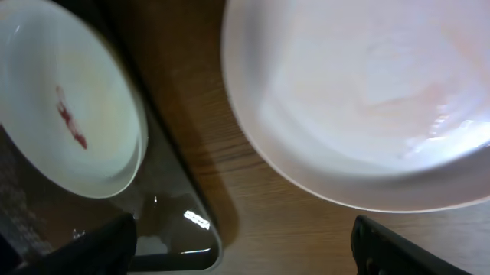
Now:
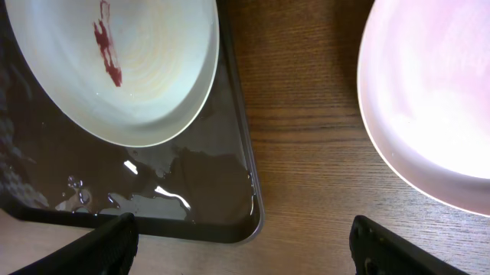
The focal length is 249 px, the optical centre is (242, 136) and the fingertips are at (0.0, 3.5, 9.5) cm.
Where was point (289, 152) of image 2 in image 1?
[228, 179]
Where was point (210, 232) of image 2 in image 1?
[189, 261]
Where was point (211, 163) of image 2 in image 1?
[170, 199]
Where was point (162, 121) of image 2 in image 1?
[123, 172]
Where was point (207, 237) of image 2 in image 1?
[188, 266]
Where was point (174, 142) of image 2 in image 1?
[139, 187]
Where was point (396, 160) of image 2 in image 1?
[301, 174]
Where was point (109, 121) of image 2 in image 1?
[86, 178]
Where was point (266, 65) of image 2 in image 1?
[185, 111]
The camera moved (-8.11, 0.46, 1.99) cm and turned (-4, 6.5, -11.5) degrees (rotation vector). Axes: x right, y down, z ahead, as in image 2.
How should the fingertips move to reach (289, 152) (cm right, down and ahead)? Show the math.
In image 1: (228, 179)
Lens distortion: small
With the camera's turn undone = (228, 179) rotated by (4, -6.5, 11.5) degrees = (193, 155)
Parallax in x = 193 - 289 = -96 px
Pixels from centre = 193 - 242 = -49 px
Depth = (focal length * move right - pixels from centre * move ahead) / parallax = (249 * (-8.11) - (-49) * 1.99) / (-96) = (-2019.39 - (-97.51)) / (-96) = -1921.88 / (-96) = 20.0 cm
Right of the camera = (x - centre x) * depth / focal length = (289 - 242) * 20.0 / 249 = 3.8 cm
Down from the camera = (y - centre y) * depth / focal length = (152 - 136) * 20.0 / 249 = 1.3 cm
Offset = (right, down, depth) - fingertips = (3.8, 1.3, 20.0) - (0.0, 3.5, 9.5) = (3.8, -2.2, 10.5) cm
If I closed now, would that point be between the fingertips? no
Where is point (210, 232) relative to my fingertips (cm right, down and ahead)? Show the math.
In image 1: (189, 261)
Lens distortion: small
With the camera's turn undone = (189, 261) rotated by (4, -6.5, 11.5) degrees = (138, 228)
Parallax in x = 138 - 210 = -72 px
Pixels from centre = 138 - 242 = -104 px
Depth = (focal length * move right - pixels from centre * move ahead) / parallax = (249 * (-8.11) - (-104) * 1.99) / (-72) = (-2019.39 - (-206.96)) / (-72) = -1812.43 / (-72) = 25.2 cm
Right of the camera = (x - centre x) * depth / focal length = (210 - 242) * 25.2 / 249 = -3.2 cm
Down from the camera = (y - centre y) * depth / focal length = (232 - 136) * 25.2 / 249 = 9.7 cm
Offset = (right, down, depth) - fingertips = (-3.2, 9.7, 25.2) - (0.0, 3.5, 9.5) = (-3.2, 6.2, 15.7) cm
If I closed now, would that point be between the fingertips? no
